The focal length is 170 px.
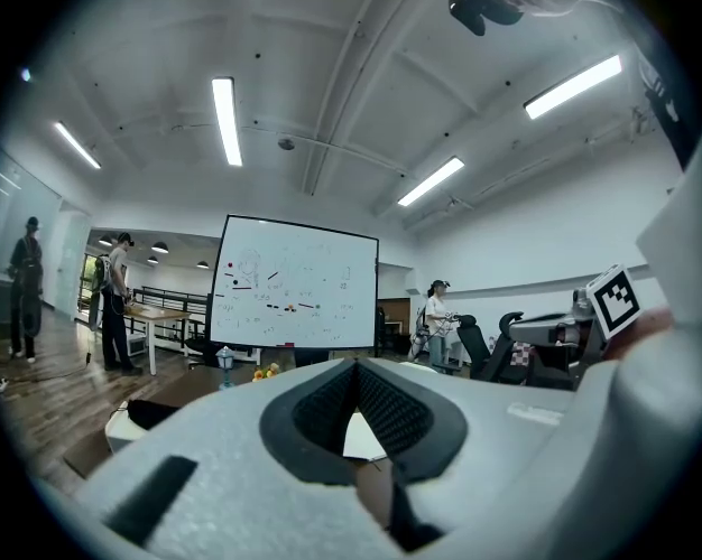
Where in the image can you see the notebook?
(359, 436)

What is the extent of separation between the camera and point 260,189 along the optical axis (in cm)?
286.6

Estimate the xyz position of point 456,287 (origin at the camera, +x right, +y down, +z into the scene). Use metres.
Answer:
(2.104, 0.150, 3.040)

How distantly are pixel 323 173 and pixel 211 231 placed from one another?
2262mm

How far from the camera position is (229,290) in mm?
986

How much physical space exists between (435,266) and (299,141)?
11.759 ft

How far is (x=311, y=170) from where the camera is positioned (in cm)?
264.9

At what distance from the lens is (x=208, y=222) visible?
244.9 centimetres

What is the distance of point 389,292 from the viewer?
15.277 ft

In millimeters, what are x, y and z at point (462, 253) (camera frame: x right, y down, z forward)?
(2197, -517, 2958)

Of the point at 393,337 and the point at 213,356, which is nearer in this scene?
the point at 213,356

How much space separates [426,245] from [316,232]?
3.355 metres

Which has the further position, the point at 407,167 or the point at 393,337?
the point at 393,337

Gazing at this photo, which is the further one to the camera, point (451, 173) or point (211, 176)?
point (211, 176)

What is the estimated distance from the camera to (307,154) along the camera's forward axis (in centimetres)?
243.3

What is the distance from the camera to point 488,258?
2.478 m

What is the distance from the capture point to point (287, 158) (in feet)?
8.259

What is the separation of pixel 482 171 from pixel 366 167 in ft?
6.524
